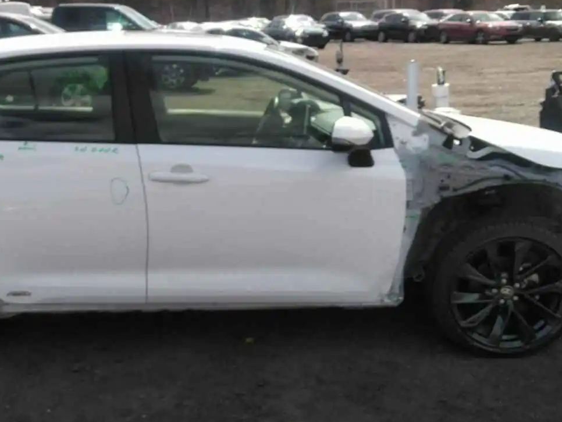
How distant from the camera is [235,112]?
14.4 feet

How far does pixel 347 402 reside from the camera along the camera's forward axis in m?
4.10

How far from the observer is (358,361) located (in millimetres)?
4529

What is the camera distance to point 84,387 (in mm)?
4126

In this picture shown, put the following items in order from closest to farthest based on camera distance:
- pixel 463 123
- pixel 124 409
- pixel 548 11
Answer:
pixel 124 409 → pixel 463 123 → pixel 548 11

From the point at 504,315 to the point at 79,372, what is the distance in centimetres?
224

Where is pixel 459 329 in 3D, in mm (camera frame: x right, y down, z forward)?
(919, 616, 4521)

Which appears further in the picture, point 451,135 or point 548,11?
point 548,11

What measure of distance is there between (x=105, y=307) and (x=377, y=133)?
1657mm

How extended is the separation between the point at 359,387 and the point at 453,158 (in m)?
1.27

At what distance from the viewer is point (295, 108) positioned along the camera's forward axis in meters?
4.33

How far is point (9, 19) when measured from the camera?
41.2 feet

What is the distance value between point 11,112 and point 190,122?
0.92 metres

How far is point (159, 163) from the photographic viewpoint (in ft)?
13.5

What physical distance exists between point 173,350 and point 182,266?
1.95 feet

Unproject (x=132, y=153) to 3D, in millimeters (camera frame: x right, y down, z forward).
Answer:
(-738, -287, 4097)

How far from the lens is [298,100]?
14.2 ft

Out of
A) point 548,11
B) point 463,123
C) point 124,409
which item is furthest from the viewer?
point 548,11

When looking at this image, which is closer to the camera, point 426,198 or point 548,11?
point 426,198

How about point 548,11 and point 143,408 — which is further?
point 548,11

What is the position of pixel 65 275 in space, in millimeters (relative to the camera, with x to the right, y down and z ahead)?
(-1105, 330, 4195)

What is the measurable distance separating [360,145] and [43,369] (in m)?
2.01

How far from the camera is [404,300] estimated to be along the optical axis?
17.5ft
